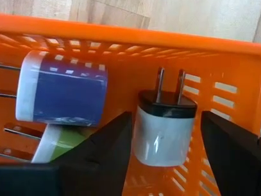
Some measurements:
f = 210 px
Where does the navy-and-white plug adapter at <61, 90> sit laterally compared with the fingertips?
Left: 4.3 cm

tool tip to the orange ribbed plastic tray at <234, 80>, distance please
3.9 cm

